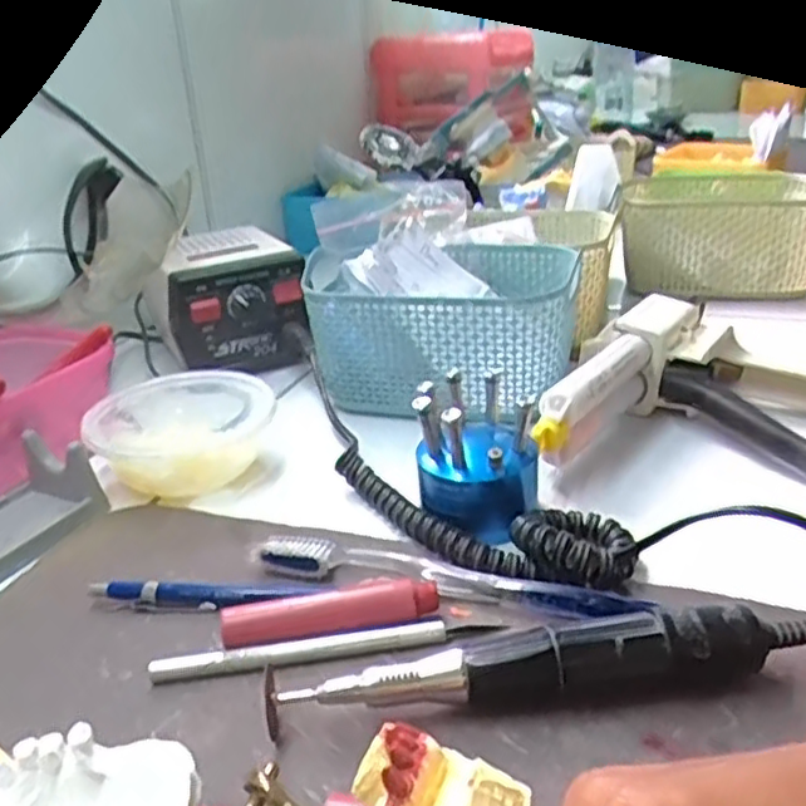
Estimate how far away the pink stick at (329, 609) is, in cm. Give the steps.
Opposite edges: (220, 630), (439, 594)
Real size ≈ 8.9 cm
Size in pixels = √((439 - 220)² + (630 - 594)²) = 222 px
Focal length ≈ 820 px
Distance = focal length · real size / size in pixels = 820 · 8.9 / 222 = 32.9 cm
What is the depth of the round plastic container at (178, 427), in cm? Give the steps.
Opposite edges: (81, 440), (275, 407)
Real size ≈ 11.5 cm
Size in pixels = √((275 - 81)² + (440 - 407)²) = 197 px
Distance = focal length · real size / size in pixels = 820 · 11.5 / 197 = 47.9 cm
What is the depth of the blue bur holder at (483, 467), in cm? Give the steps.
Opposite edges: (492, 368), (492, 545)
Real size ≈ 8.5 cm
Size in pixels = 545 - 368 = 177 px
Distance = focal length · real size / size in pixels = 820 · 8.5 / 177 = 39.4 cm
